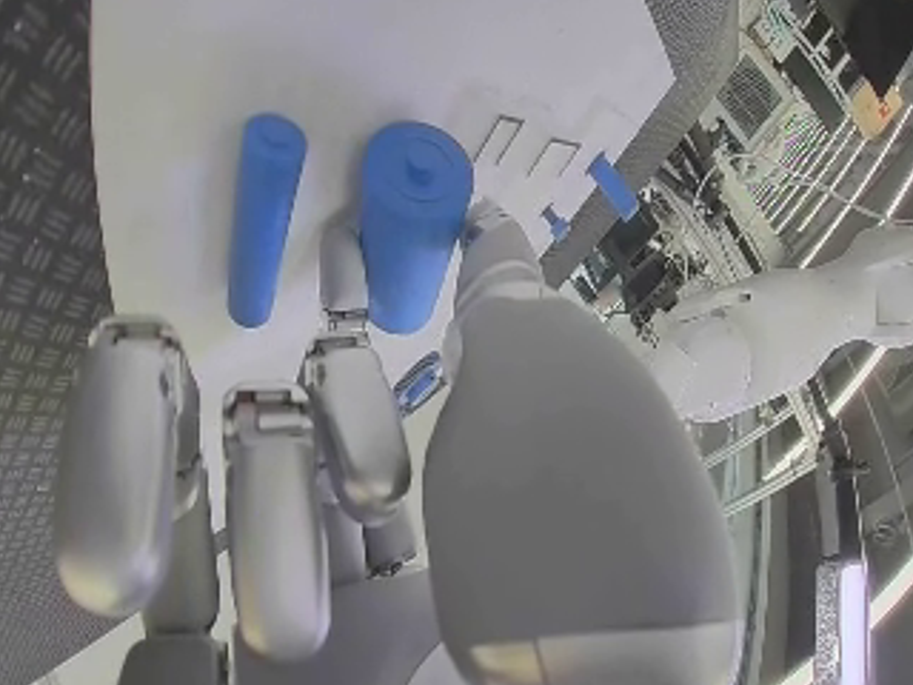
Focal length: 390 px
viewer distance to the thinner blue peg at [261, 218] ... 8.6 cm
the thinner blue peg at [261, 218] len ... 5.4 cm
